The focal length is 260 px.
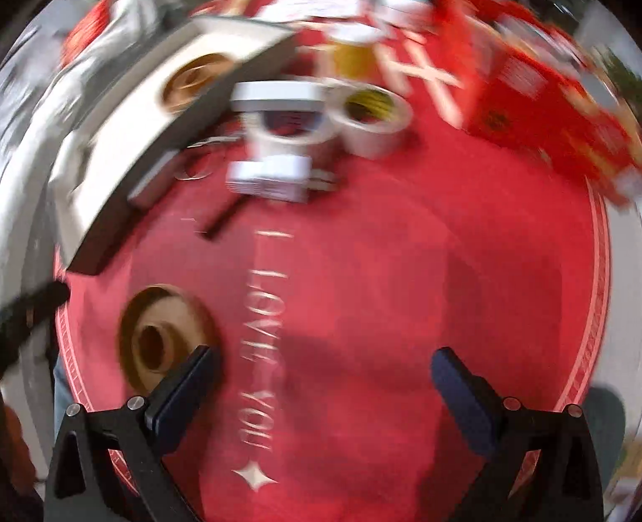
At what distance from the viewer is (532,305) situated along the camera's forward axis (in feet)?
0.445

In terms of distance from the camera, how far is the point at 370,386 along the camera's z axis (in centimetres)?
13.6

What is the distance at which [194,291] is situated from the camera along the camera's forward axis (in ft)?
0.529

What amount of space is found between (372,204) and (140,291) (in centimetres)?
17.1

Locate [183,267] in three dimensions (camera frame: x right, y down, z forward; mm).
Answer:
(-98, 4, 167)

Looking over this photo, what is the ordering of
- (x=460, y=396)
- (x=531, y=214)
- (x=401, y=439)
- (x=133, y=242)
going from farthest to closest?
(x=133, y=242), (x=531, y=214), (x=401, y=439), (x=460, y=396)

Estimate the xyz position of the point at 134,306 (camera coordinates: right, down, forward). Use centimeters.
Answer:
(-13.7, 3.2, 15.2)

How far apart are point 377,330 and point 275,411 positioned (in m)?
0.080

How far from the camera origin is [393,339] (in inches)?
5.59

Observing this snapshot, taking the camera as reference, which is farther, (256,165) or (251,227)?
(251,227)

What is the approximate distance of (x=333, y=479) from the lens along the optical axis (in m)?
0.121

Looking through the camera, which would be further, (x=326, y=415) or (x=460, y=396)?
(x=326, y=415)

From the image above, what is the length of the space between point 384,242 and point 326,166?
68 mm

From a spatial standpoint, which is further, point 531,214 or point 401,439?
point 531,214

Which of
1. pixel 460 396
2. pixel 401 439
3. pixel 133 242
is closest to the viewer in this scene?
pixel 460 396

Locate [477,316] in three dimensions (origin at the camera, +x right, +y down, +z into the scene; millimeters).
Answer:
(99, 34, 139)

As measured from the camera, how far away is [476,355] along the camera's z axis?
0.133 m

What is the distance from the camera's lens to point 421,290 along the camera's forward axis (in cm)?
14.8

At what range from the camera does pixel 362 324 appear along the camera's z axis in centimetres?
14.6

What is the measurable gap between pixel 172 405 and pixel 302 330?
0.301 feet

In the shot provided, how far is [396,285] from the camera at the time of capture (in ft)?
0.492

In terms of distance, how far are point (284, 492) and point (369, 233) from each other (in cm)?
18.6

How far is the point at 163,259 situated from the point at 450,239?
0.675 feet
